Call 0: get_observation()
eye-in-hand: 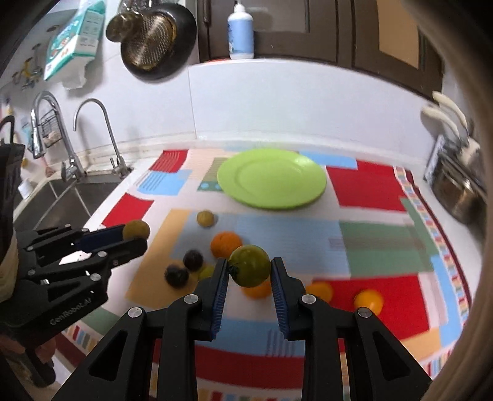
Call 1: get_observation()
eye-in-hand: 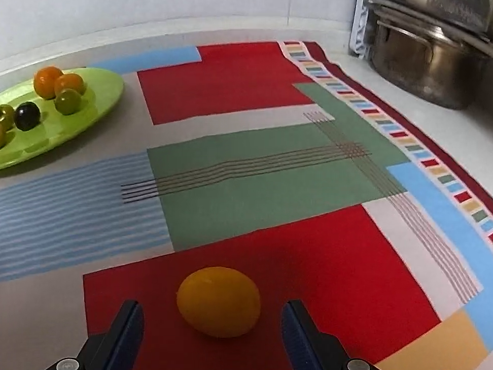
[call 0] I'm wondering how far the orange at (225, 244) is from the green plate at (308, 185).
Somewhere around 21.1 cm.
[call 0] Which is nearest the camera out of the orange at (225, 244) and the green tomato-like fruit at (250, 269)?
Should be the green tomato-like fruit.
